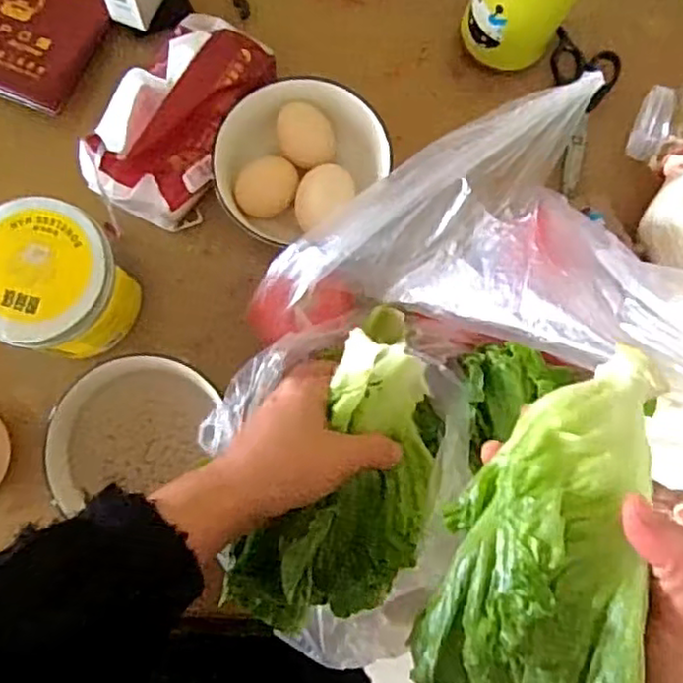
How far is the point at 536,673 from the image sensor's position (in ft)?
0.925

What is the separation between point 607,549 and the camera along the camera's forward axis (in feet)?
0.965

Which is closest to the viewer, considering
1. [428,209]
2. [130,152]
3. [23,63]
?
[428,209]

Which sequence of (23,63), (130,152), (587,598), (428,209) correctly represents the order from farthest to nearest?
(23,63) → (130,152) → (428,209) → (587,598)

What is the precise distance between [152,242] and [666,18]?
478 millimetres

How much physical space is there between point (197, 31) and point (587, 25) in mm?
321

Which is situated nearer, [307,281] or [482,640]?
[482,640]

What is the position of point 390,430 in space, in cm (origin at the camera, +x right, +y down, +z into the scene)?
(2.8, 5.1, 40.0)

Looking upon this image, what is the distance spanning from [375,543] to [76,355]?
0.247 m

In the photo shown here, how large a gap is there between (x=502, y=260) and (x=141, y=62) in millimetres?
356

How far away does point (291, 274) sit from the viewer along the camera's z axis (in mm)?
450

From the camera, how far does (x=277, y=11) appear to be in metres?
0.565

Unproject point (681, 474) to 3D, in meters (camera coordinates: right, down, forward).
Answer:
(0.226, 0.088, 0.472)

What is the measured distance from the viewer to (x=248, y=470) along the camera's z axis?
0.324 metres

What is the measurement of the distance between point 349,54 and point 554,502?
0.421 m

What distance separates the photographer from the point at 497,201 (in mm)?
404

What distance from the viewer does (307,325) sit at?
1.499ft

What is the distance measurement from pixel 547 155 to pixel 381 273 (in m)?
0.122

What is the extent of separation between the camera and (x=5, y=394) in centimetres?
50.0

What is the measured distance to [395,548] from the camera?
0.408 m

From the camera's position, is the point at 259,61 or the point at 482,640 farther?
the point at 259,61

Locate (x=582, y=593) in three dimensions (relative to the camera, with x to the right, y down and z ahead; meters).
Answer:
(0.097, 0.102, 0.289)
